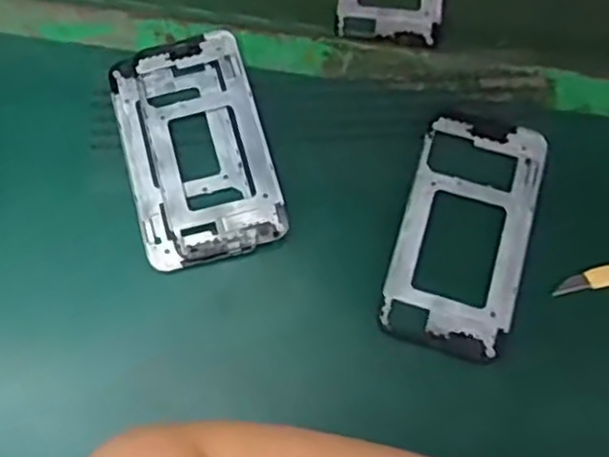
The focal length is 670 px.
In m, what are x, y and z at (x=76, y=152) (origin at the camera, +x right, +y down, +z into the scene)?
(-0.157, -0.053, 0.446)

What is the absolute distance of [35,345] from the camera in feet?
1.399

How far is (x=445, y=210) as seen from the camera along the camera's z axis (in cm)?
45.9

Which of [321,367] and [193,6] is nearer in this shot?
[321,367]

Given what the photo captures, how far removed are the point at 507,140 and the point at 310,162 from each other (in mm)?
130

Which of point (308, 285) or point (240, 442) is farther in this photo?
point (308, 285)

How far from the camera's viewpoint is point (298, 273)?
1.481 feet

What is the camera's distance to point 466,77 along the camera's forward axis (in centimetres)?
50.0

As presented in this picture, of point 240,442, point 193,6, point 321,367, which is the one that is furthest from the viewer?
point 193,6

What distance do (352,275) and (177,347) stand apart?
0.414 feet

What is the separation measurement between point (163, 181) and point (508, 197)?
22.2cm

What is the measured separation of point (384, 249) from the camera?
447 millimetres

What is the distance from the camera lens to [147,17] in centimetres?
49.2

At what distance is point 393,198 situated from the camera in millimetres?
457

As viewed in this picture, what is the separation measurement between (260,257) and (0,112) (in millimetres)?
211

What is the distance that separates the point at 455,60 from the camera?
19.82 inches

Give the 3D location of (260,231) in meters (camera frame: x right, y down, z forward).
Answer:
(-0.029, 0.002, 0.434)

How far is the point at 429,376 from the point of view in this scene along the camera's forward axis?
0.440 meters

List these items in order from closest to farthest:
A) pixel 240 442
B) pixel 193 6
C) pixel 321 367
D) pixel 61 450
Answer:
pixel 240 442, pixel 61 450, pixel 321 367, pixel 193 6

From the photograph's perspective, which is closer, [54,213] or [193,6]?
[54,213]

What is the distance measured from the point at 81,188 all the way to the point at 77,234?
0.032m

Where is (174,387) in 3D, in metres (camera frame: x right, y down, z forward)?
(-0.089, 0.109, 0.449)

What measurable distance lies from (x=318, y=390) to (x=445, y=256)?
11.9 centimetres
